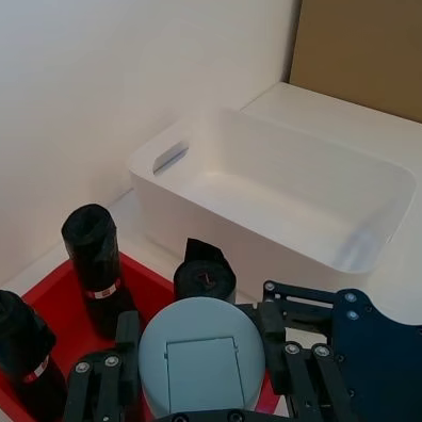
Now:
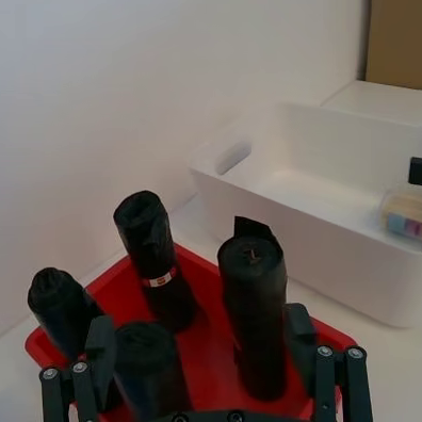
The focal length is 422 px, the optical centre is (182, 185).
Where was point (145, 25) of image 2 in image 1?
[91, 21]
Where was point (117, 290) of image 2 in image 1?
[56, 298]
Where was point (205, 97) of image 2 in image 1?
[145, 96]
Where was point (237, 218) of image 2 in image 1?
[189, 241]
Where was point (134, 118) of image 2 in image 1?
[74, 117]
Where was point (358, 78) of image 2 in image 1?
[283, 79]
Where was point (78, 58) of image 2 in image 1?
[19, 53]
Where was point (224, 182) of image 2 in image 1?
[167, 191]
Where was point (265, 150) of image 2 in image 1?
[201, 152]
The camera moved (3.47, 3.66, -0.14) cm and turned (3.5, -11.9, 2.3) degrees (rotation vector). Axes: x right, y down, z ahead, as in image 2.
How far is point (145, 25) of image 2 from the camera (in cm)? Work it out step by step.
Same point in image 1: (91, 21)
Lens distortion: small
With the camera's turn undone = (91, 21) rotated by (-3.5, 11.9, -2.3) degrees = (175, 55)
Disparity in x = 175 - 145 = 30 px
Pixels from centre = 175 - 182 = -7 px
Depth = (focal length · move right - pixels from centre · move ahead) / disparity = (422 · 3.47 - (-7) · (-0.14)) / 30 = (1464.34 - 0.98) / 30 = 1463.36 / 30 = 48.8 cm
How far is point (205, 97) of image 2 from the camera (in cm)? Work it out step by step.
Same point in image 1: (145, 96)
Lens distortion: small
With the camera's turn undone = (145, 96) rotated by (-3.5, 11.9, -2.3) degrees = (230, 122)
Disparity in x = 230 - 205 = 25 px
Pixels from centre = 230 - 182 = 48 px
Depth = (focal length · move right - pixels from centre · move ahead) / disparity = (422 · 3.47 - 48 · (-0.14)) / 25 = (1464.34 - (-6.72)) / 25 = 1471.06 / 25 = 58.8 cm
